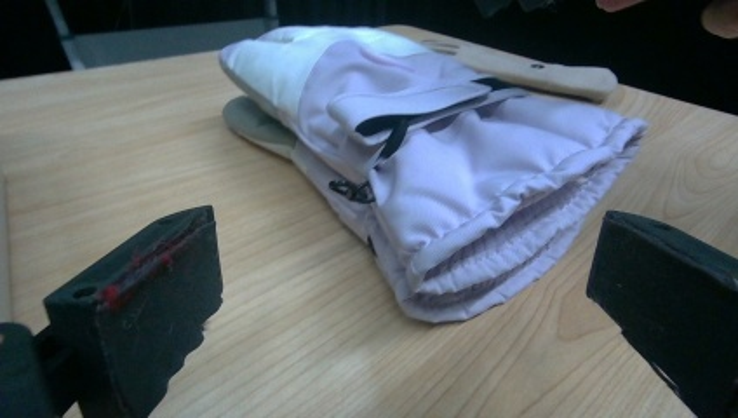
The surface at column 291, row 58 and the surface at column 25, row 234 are 6.4 in apart.
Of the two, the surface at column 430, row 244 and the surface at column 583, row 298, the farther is the surface at column 583, row 298.
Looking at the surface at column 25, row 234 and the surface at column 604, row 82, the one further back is the surface at column 604, row 82.
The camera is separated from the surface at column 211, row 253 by 3.0 in.
